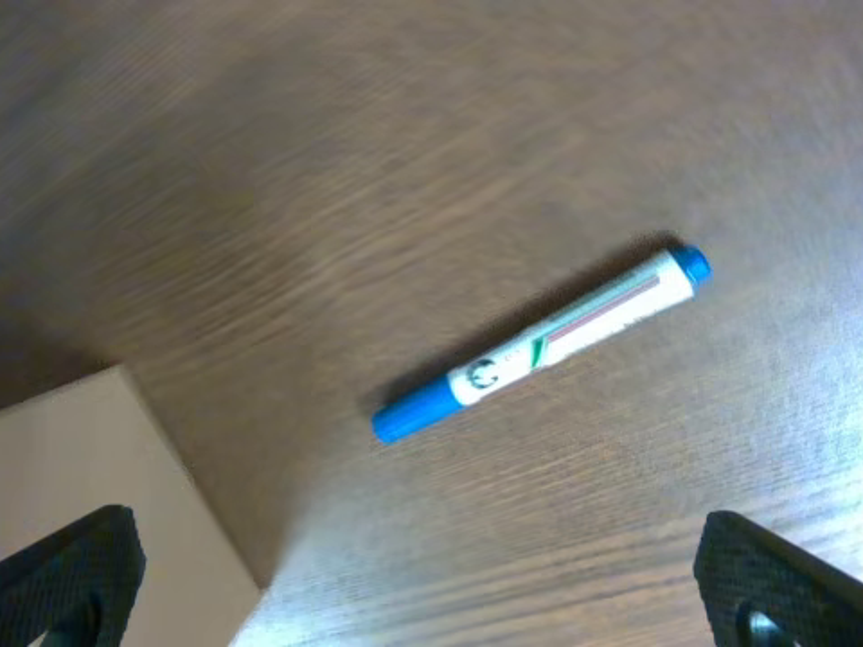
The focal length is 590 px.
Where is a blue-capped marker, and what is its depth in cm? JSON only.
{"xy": [660, 284], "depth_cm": 20.1}
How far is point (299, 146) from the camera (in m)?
0.23
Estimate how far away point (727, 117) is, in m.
0.20
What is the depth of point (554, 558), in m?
0.25
